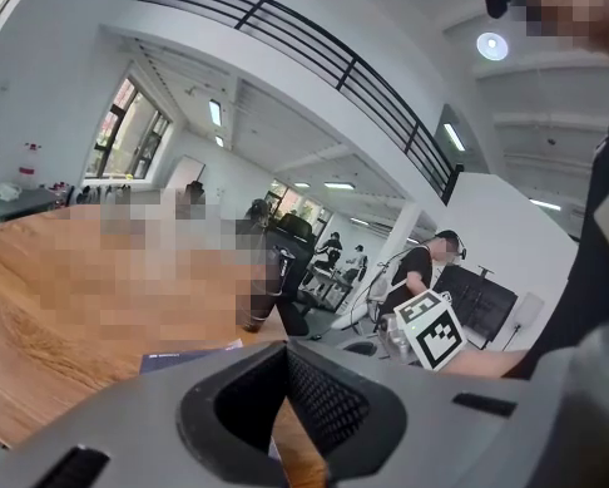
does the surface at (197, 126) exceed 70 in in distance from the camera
yes
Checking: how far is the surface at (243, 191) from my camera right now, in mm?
Somewhere near 5190 mm.
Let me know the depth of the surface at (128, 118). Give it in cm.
Looks like 258.6 cm.
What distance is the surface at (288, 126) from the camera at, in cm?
I'd estimate 311.5 cm.
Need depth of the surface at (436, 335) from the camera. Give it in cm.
The surface at (436, 335) sits about 18.5 cm away.
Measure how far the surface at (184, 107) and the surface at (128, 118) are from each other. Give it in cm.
Around 164.6 cm.
